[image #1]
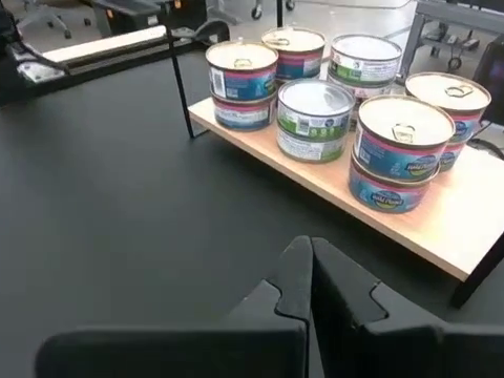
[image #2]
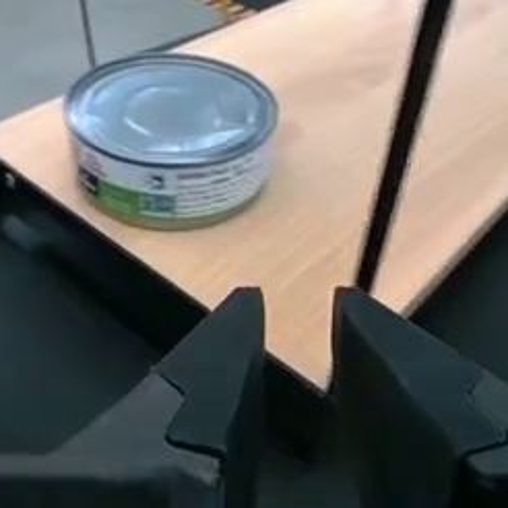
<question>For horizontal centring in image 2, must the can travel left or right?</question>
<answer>right</answer>
